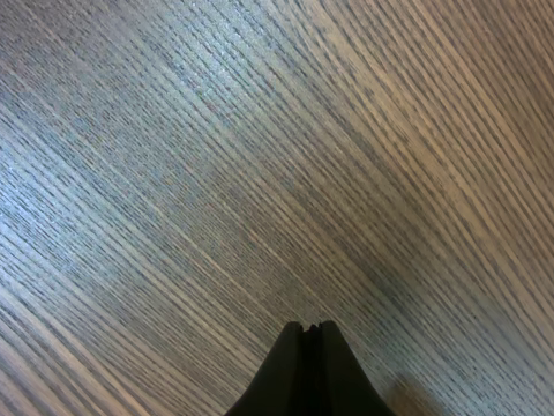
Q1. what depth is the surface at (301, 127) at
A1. Roughly 12.0 cm.

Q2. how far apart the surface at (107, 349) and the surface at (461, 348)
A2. Roughly 12.6 cm.

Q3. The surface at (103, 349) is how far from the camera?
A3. Roughly 13.4 cm.

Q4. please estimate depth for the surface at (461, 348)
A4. Roughly 13.2 cm.

